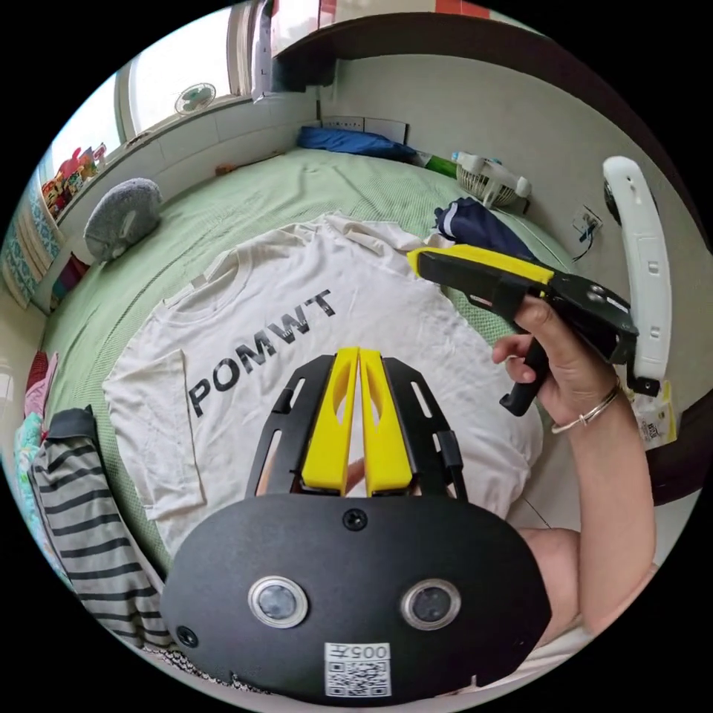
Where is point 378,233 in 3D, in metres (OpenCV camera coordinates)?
(0.040, -0.261, 0.382)

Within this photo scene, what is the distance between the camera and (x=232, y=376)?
0.963 ft

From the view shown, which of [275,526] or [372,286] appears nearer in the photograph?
[275,526]

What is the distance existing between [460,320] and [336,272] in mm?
238

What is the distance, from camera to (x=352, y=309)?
0.33 meters

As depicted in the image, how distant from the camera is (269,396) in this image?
284 mm

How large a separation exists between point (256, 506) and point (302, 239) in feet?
1.60

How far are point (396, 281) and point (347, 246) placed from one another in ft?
0.45

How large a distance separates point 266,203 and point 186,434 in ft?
2.37

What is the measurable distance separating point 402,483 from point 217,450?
1.008ft

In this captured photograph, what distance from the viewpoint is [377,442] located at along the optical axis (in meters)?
0.07

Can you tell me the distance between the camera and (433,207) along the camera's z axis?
1.738 feet

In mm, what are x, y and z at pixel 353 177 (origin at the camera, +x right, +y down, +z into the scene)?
(-22, -721, 634)

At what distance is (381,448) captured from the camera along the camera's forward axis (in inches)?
2.84

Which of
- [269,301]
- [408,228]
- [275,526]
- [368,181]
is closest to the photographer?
[275,526]

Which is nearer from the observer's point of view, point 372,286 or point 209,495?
point 209,495

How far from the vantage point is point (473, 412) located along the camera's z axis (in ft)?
0.89

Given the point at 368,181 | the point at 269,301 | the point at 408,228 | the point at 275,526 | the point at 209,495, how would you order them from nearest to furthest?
the point at 275,526 → the point at 209,495 → the point at 269,301 → the point at 408,228 → the point at 368,181

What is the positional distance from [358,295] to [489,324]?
0.825ft

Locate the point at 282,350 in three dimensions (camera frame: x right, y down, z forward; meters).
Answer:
(-0.117, -0.017, 0.309)

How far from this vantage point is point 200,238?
19.60 inches

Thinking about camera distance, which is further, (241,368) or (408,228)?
(408,228)

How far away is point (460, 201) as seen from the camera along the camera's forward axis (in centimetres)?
44.6
